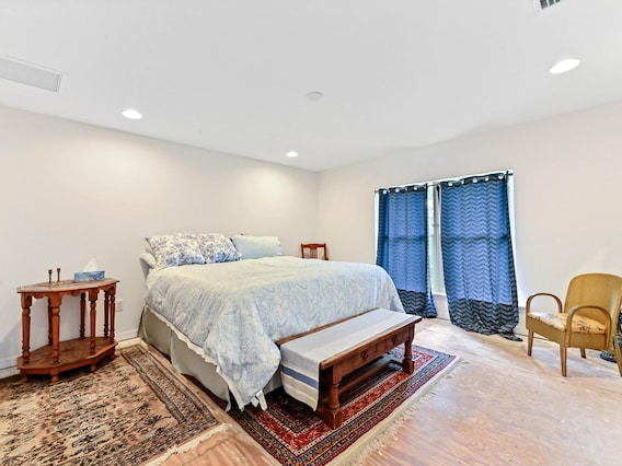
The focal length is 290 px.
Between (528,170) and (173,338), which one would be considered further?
(528,170)

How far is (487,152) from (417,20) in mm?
2382

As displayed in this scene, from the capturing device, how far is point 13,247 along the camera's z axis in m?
2.50

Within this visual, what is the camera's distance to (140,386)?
2109 mm

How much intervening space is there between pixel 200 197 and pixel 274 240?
1.13 metres

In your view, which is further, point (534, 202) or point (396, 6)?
point (534, 202)

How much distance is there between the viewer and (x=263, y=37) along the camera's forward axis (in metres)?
1.67

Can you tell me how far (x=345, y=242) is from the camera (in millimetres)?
4881

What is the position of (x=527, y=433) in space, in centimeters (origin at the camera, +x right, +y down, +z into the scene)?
(121, 113, 164)

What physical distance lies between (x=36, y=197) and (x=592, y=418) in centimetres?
454

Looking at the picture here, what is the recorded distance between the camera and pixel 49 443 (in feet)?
5.01

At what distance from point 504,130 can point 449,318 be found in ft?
7.70

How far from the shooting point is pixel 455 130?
3308 millimetres

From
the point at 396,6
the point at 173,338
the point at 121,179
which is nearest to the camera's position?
the point at 396,6

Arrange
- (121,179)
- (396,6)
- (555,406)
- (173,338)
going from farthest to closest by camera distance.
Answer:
(121,179)
(173,338)
(555,406)
(396,6)

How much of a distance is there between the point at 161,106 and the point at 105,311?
6.49 ft

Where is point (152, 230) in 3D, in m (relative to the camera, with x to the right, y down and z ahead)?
(-1.84, -0.03, 3.32)

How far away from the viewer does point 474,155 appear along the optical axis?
11.5 feet

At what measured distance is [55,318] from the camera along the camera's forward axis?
2.17 metres

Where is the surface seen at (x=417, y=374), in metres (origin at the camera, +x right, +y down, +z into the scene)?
(0.85, 1.13, 2.31)

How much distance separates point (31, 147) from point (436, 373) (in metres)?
4.06

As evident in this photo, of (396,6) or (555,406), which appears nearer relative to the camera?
(396,6)

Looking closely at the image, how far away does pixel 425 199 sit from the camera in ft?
12.8
